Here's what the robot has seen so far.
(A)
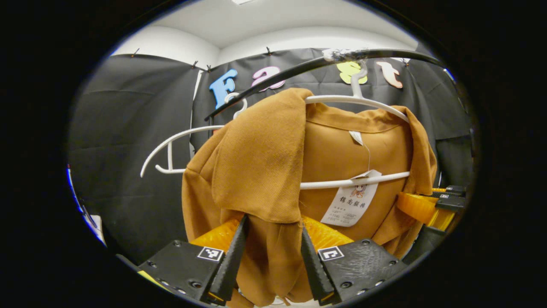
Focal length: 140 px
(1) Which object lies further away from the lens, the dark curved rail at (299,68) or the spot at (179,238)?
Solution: The spot at (179,238).
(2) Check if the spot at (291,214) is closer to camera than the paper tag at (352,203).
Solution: Yep
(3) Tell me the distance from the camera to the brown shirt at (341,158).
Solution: Somewhere near 120 millimetres.
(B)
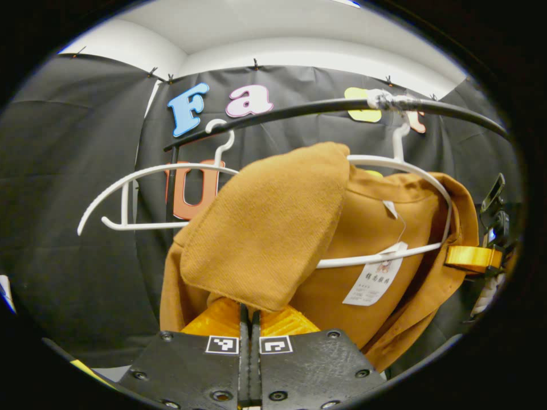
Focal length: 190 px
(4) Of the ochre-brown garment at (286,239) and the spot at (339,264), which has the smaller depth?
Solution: The closer one is the ochre-brown garment at (286,239).
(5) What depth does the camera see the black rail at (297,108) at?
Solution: Estimated at 182 millimetres.
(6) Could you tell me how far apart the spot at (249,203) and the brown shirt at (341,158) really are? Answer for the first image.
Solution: About 93 millimetres.
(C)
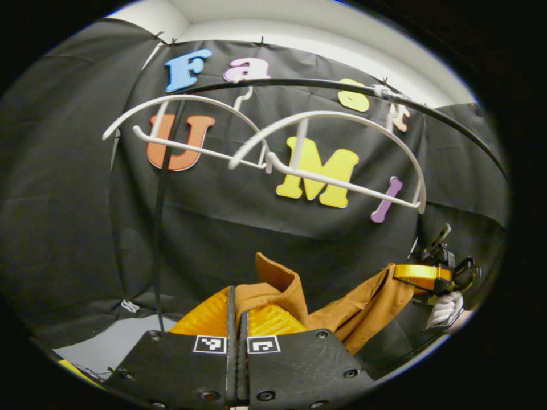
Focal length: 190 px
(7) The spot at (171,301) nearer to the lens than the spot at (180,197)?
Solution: Nope
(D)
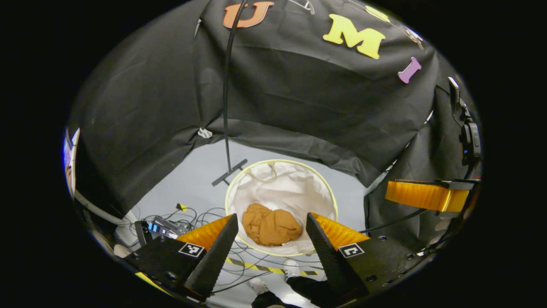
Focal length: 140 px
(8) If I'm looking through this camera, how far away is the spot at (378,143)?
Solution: I'd say 815 millimetres.
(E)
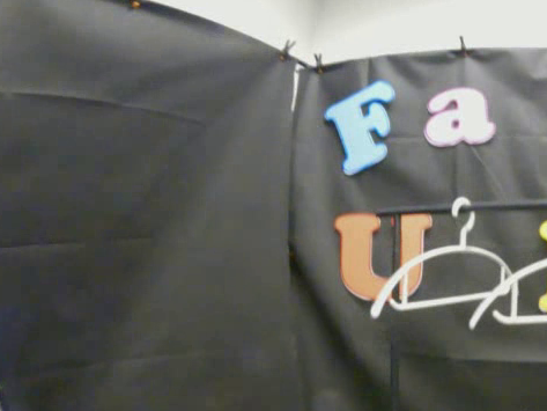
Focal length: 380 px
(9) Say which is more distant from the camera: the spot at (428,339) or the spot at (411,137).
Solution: The spot at (411,137), by depth.
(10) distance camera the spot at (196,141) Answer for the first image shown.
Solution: The spot at (196,141) sits about 808 millimetres away.
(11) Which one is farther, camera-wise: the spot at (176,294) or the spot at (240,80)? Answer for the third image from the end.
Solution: My answer is the spot at (176,294).
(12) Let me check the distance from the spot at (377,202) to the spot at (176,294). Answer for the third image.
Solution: Roughly 1173 millimetres in a straight line.
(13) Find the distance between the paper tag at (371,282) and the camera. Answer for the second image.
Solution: The depth is 137 millimetres.
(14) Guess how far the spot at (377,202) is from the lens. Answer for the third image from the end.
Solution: 785 millimetres from the camera.
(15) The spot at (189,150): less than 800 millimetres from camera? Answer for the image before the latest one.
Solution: Nope
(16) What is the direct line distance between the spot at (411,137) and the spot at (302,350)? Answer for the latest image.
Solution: About 813 millimetres apart.
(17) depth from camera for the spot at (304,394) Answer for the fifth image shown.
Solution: Somewhere near 1078 millimetres.
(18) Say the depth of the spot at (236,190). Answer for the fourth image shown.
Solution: Somewhere near 485 millimetres.
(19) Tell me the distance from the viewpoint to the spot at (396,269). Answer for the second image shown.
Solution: Looks like 139 millimetres.
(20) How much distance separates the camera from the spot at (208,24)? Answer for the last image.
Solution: Close to 1102 millimetres.
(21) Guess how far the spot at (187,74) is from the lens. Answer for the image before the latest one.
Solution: That's 608 millimetres.
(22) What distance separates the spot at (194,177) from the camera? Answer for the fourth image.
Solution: The spot at (194,177) sits about 885 millimetres away.
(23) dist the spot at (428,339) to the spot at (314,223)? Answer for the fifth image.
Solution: Roughly 516 millimetres in a straight line.
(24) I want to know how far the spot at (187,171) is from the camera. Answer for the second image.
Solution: Maybe 704 millimetres.
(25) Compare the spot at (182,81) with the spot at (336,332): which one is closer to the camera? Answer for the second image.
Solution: The nearer one is the spot at (336,332).
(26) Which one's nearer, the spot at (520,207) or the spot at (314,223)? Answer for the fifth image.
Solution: It looks like the spot at (520,207) is nearer.
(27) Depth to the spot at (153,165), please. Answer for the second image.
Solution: Depth: 712 millimetres.
